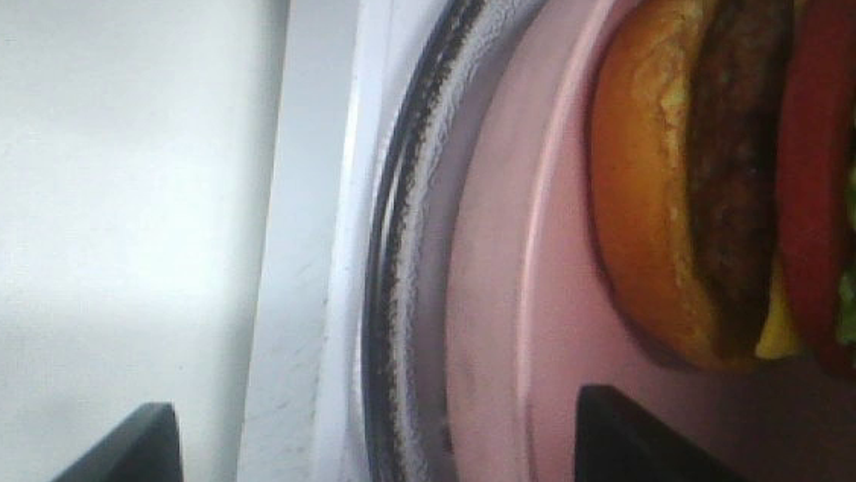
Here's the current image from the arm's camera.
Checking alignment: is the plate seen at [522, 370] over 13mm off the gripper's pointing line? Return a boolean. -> true
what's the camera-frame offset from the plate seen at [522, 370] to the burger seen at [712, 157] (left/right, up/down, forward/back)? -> right 49mm, up 42mm, forward 36mm
